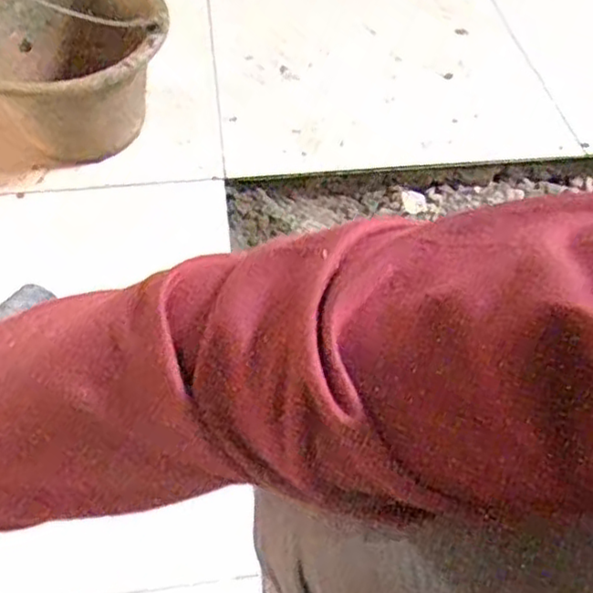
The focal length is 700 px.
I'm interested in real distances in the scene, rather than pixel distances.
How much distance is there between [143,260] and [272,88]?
1.286ft

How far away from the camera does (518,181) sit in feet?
3.27

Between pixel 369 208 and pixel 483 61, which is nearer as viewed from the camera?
pixel 369 208

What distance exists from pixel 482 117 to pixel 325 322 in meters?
0.90

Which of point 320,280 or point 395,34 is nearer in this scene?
point 320,280

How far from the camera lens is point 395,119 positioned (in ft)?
3.29

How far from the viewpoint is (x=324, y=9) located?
1246 millimetres

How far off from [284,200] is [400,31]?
1.448 ft

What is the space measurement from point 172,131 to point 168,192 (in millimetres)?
141

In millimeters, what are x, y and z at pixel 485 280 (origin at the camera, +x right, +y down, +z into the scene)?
(52, -4, 189)

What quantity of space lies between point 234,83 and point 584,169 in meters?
0.54

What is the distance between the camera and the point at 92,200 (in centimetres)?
88.9

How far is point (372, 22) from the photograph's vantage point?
48.02 inches

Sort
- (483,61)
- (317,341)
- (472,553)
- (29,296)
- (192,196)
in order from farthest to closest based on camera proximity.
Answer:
(483,61)
(192,196)
(29,296)
(472,553)
(317,341)

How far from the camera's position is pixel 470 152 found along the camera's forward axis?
1.01 m

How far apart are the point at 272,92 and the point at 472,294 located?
93.1cm

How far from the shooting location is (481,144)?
101.0 centimetres

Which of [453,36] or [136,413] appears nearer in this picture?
[136,413]

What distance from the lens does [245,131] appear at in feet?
3.22

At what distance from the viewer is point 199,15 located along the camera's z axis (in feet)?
3.90

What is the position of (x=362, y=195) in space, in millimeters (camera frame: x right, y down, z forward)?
(93, -141, 968)

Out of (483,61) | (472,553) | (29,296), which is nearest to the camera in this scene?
(472,553)

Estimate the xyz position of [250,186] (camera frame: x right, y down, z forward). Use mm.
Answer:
(-62, -149, 938)
